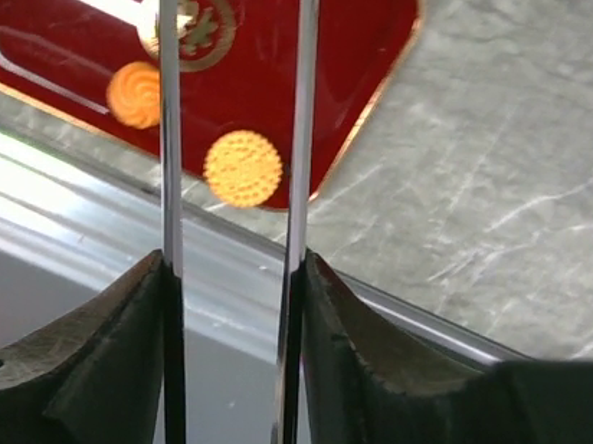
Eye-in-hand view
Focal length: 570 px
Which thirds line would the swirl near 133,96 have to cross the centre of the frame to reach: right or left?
right

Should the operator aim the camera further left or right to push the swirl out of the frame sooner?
right

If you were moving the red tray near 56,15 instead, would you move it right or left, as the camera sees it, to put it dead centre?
right

